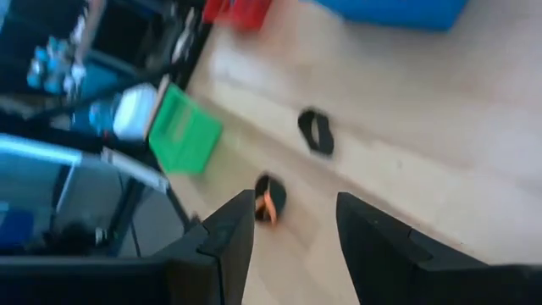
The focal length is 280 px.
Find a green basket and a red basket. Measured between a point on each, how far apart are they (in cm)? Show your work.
Green basket: pixel (187, 130), depth ~ 39.7 cm
Red basket: pixel (240, 13), depth ~ 39.7 cm
Difference across the image ~ 18.7 cm
Depth difference = 39.7 - 39.7 = 0.0 cm
Total distance = sqrt(difference across the image**2 + depth difference**2) = sqrt(18.7**2 + 0.0**2) = 18.7 cm
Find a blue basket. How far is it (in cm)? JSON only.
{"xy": [422, 13], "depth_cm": 19.7}
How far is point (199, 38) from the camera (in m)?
0.580
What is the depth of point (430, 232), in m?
0.189
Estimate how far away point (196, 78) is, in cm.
57.5
